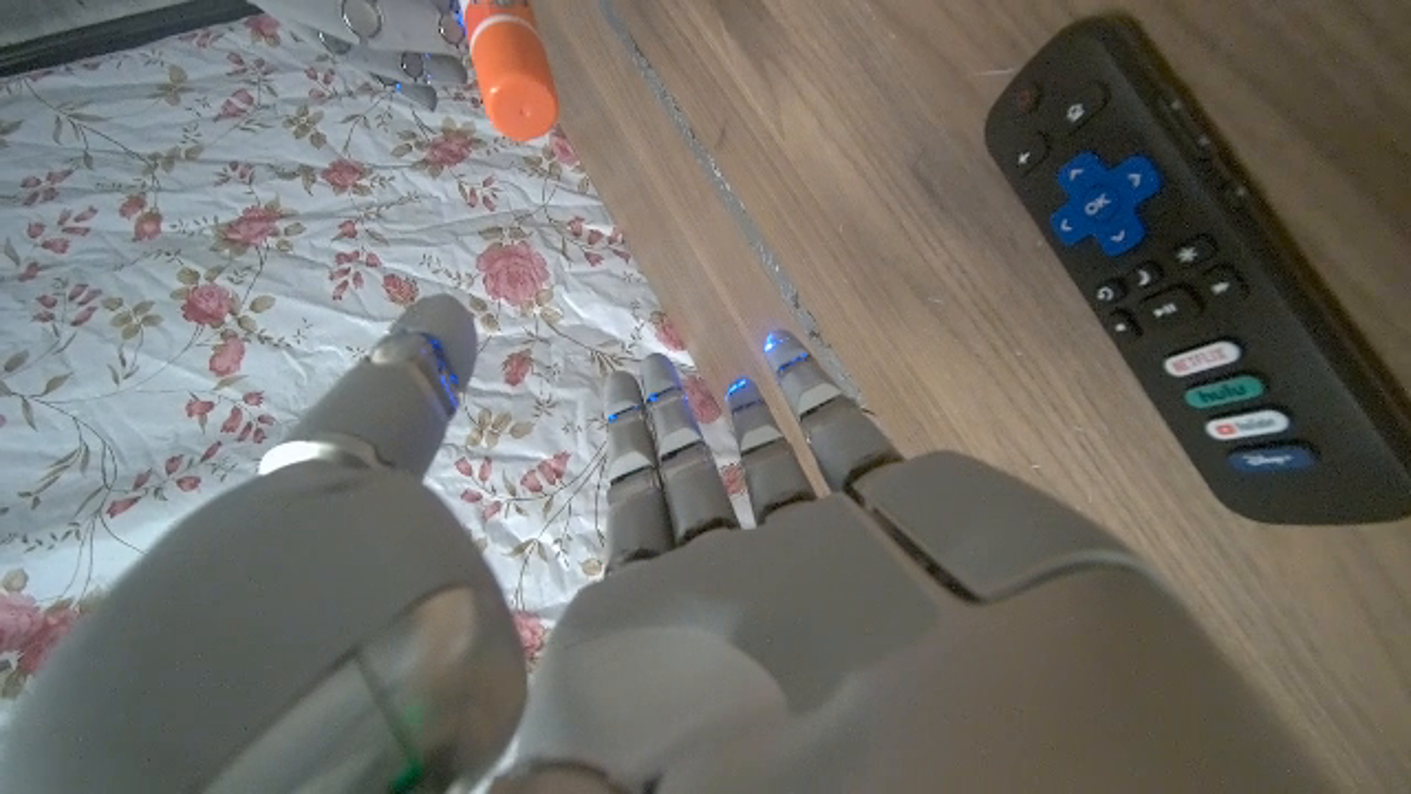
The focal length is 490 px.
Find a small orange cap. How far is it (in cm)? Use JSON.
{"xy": [508, 54], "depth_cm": 18.5}
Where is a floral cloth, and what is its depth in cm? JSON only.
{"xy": [252, 201], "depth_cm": 59.4}
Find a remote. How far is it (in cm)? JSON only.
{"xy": [1282, 404], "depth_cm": 12.5}
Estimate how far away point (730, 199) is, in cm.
35.3
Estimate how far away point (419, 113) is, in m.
0.657
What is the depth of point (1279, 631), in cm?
16.5
